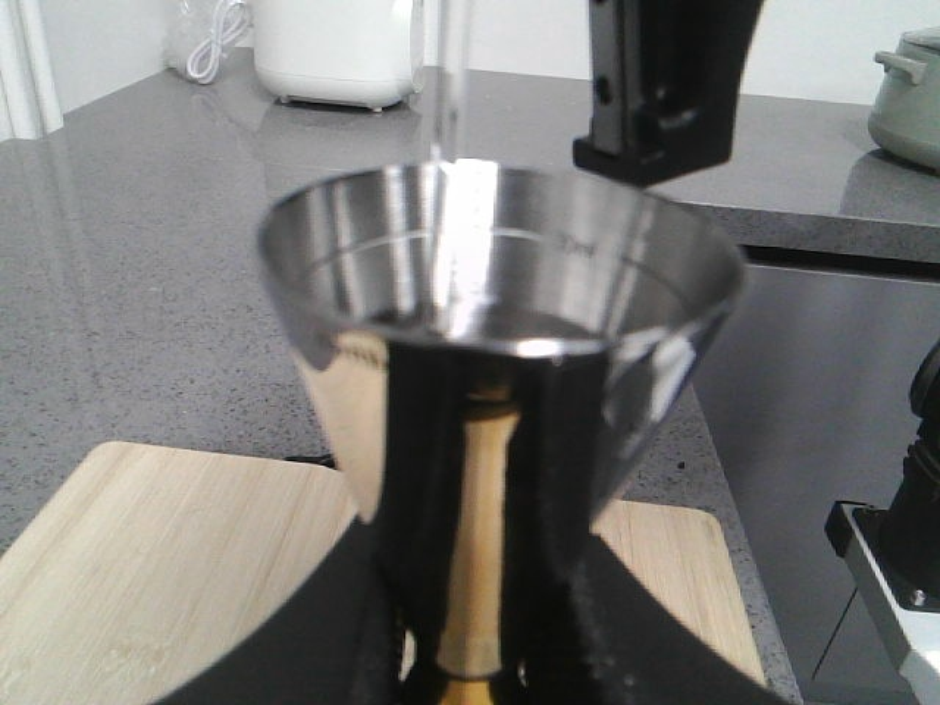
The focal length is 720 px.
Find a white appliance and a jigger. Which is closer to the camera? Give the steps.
White appliance: at (347, 52), depth ≈ 89.1 cm
Jigger: at (497, 323), depth ≈ 10.6 cm
Depths: 10.6 < 89.1
Answer: jigger
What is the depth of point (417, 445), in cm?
6.1
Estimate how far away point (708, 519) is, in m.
0.32
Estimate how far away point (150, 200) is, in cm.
63.2
